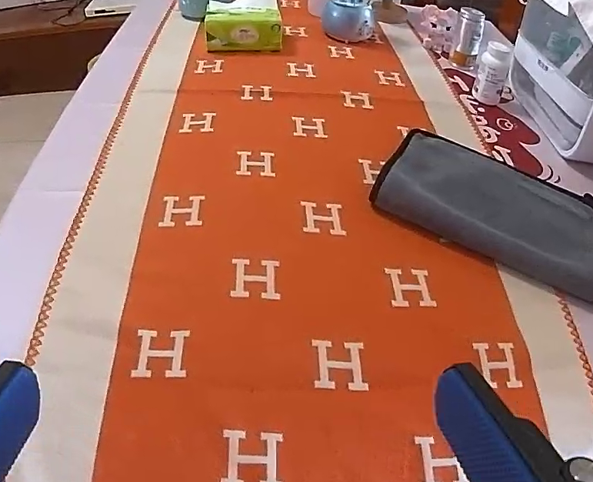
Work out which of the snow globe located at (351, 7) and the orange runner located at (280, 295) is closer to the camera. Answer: orange runner
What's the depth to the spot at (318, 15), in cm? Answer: 92.7
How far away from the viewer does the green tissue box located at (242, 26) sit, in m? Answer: 0.746
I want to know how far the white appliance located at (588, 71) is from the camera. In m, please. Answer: 0.554
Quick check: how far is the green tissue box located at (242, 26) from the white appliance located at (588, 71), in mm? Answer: 561
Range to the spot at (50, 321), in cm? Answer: 38.4
